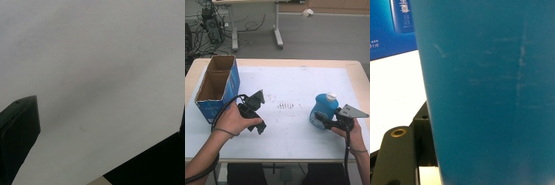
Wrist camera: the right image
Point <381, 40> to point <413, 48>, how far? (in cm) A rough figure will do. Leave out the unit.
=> 8
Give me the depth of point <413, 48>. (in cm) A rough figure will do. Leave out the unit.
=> 43
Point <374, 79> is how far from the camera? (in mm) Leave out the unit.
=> 304
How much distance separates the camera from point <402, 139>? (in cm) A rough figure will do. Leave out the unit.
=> 7
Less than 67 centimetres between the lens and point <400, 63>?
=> Yes
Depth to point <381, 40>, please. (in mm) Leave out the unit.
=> 379
